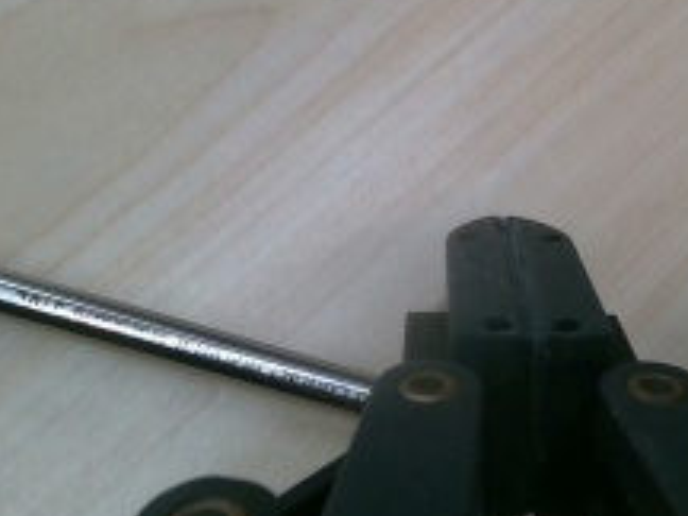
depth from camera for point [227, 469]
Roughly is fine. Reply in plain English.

In this image, the depth of point [227, 469] is roughly 0.11 m.

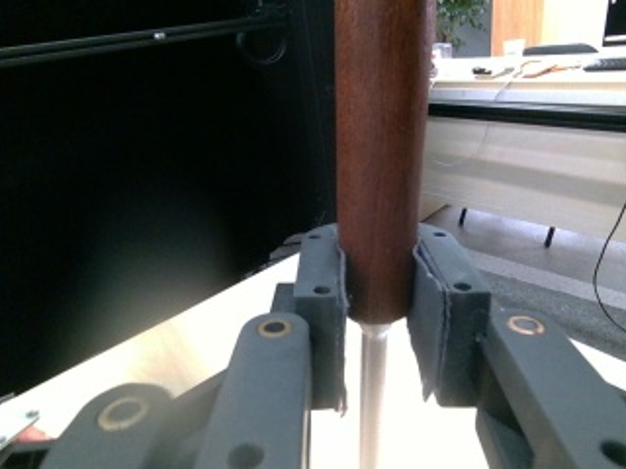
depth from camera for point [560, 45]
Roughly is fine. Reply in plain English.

In this image, the depth of point [560, 45] is roughly 1.85 m.

